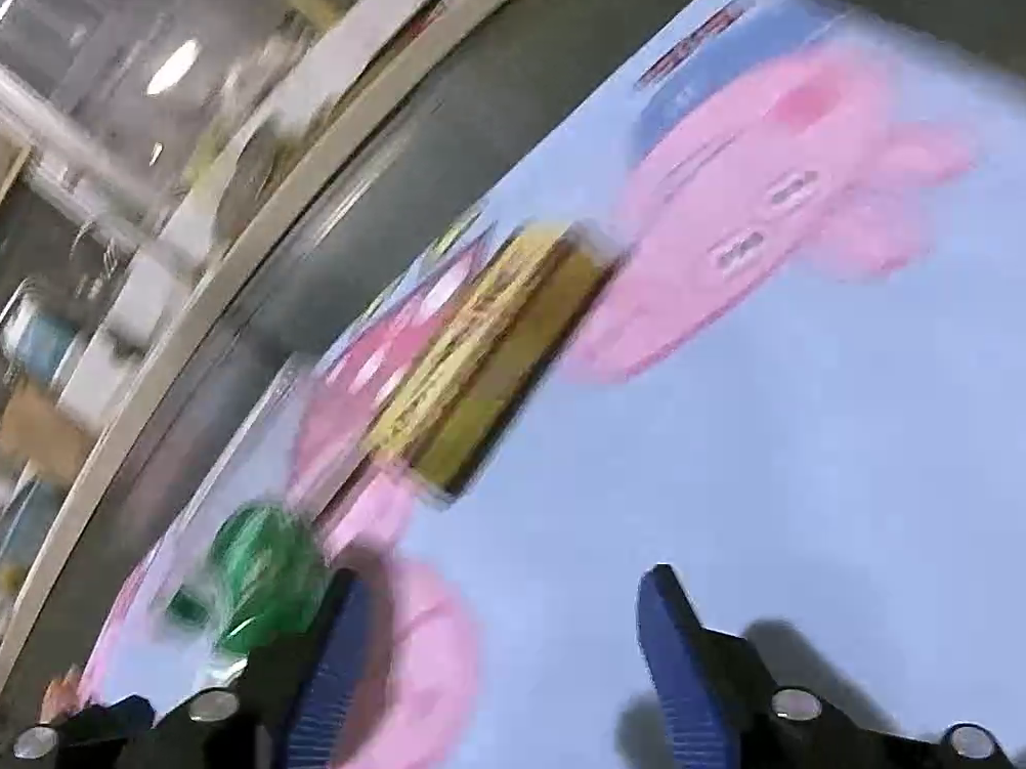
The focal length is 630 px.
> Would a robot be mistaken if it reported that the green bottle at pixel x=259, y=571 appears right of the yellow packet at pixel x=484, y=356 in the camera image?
yes
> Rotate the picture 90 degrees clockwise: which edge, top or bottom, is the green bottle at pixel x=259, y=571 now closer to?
top
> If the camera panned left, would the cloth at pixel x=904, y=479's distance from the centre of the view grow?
yes
